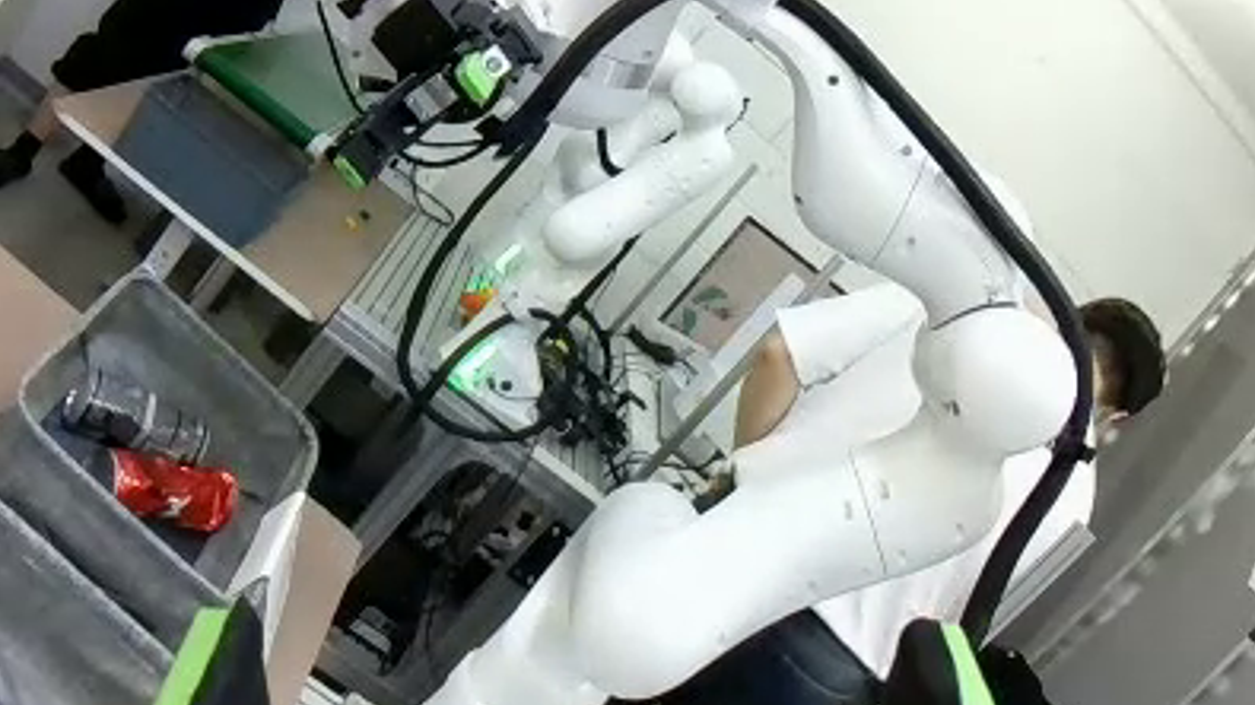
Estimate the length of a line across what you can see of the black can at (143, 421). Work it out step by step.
Actual size ≈ 12.6 cm
Edges: (72, 393), (207, 447)
Apparent size = sqrt((207 - 72)^2 + (447 - 393)^2) = 145 px
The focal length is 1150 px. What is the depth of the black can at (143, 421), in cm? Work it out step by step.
Distance = focal length * actual size / apparent size = 1150 * 12.6 / 145 = 99.9 cm
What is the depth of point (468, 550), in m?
2.574
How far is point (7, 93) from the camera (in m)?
3.370
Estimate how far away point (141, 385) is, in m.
0.971
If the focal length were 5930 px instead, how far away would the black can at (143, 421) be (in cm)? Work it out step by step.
Distance = focal length * actual size / apparent size = 5930 * 12.6 / 145 = 515.3 cm
